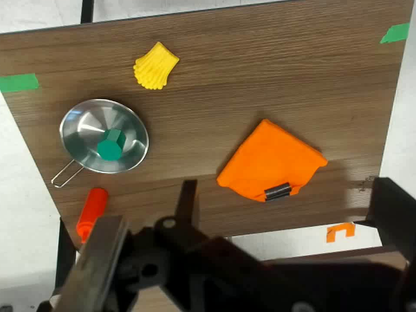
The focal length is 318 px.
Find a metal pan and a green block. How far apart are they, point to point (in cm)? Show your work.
Metal pan: at (82, 124), depth ~ 51.9 cm
Green block: at (110, 146), depth ~ 50.5 cm
Difference in the image plane ~ 6.4 cm
Depth difference = 51.9 - 50.5 = 1.4 cm
Straight-line distance = sqrt(difference in the image plane**2 + depth difference**2) = sqrt(6.4**2 + 1.4**2) = 6.6 cm
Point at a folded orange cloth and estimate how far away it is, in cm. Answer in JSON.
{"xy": [270, 158], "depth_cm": 58.1}
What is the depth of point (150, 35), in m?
0.466
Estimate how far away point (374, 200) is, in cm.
16.0
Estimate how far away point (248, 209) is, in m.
0.650
